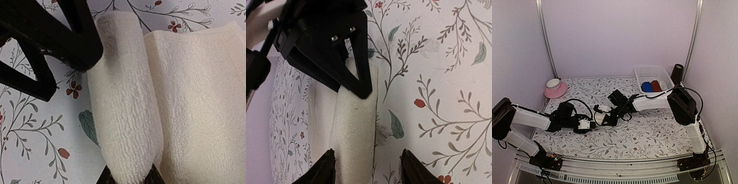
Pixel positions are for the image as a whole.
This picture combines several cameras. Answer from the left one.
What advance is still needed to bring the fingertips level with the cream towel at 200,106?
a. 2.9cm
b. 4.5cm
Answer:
a. 2.9cm
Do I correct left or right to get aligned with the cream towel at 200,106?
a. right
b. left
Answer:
a. right
